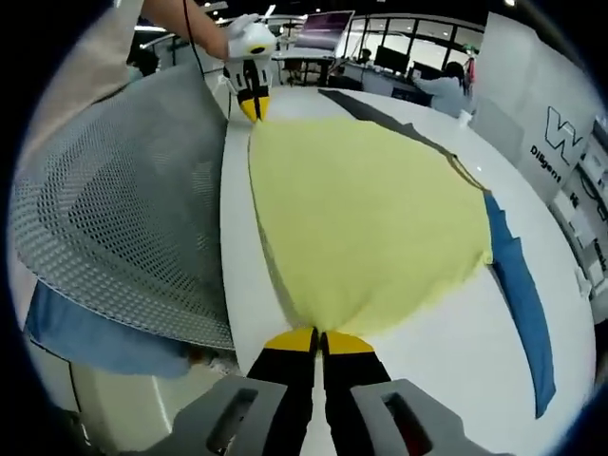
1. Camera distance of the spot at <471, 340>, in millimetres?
131
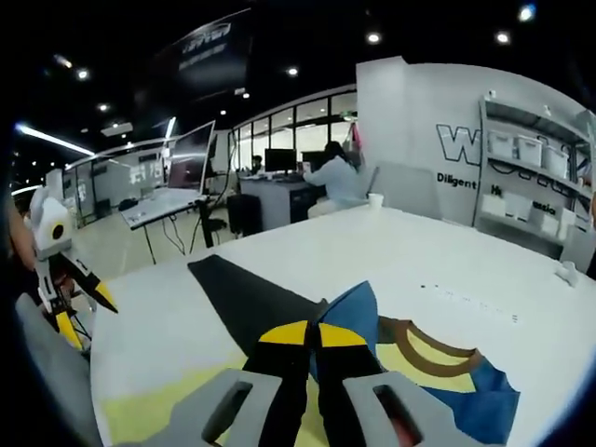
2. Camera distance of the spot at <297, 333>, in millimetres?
91
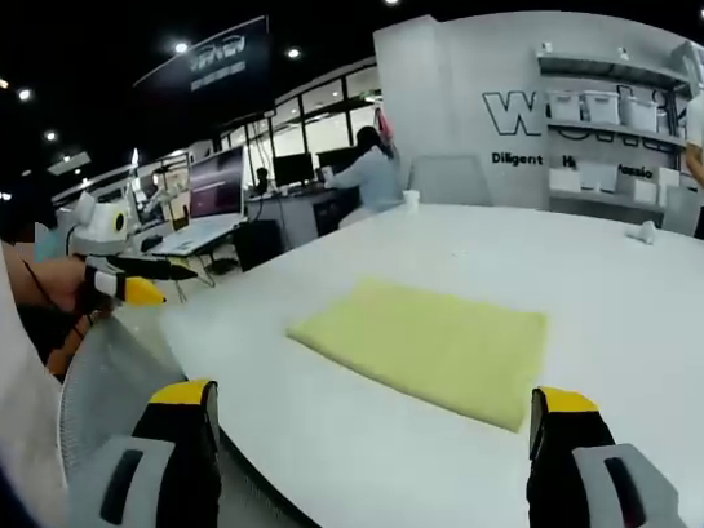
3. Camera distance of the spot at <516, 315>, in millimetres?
367
